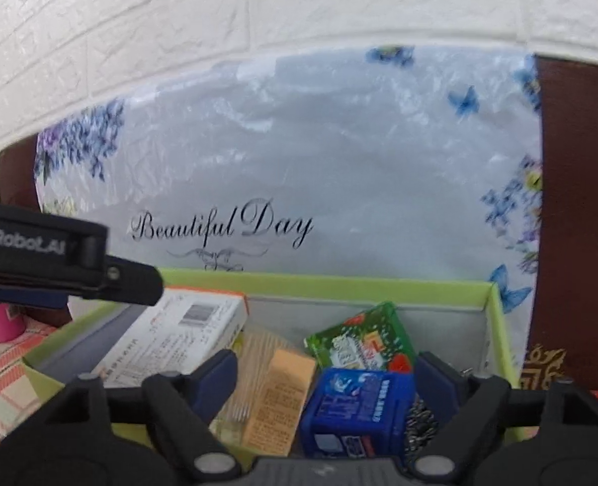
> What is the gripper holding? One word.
Nothing
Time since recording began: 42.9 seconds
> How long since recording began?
42.9 seconds
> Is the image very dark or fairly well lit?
Fairly well lit
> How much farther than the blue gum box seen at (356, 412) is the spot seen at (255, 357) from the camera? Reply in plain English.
The camera's distance to the spot seen at (255, 357) is greater than its distance to the blue gum box seen at (356, 412) by 5.3 centimeters.
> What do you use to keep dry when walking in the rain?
An umbrella
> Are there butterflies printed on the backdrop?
Yes, there are blue butterflies printed on it.
